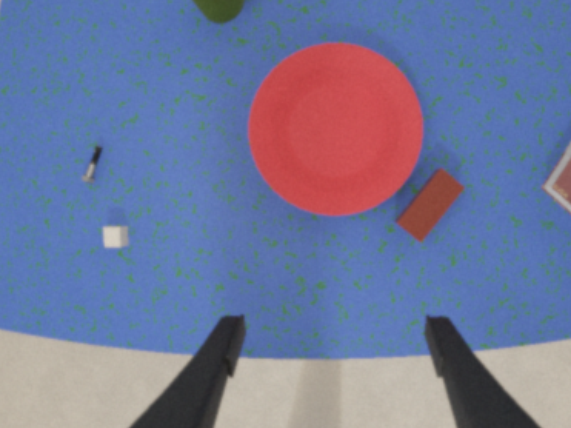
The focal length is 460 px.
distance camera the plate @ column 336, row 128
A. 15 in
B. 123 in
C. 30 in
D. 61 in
A
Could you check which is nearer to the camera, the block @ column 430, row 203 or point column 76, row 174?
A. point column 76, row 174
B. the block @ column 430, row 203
B
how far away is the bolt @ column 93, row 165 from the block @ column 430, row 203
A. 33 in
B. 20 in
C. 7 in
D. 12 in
D
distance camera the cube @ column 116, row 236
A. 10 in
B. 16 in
B
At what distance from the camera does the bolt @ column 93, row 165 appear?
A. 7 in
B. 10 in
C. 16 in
C
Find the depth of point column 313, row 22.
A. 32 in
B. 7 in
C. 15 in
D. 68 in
C
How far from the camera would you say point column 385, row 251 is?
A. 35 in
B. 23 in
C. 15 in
C
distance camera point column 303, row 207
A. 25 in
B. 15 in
B
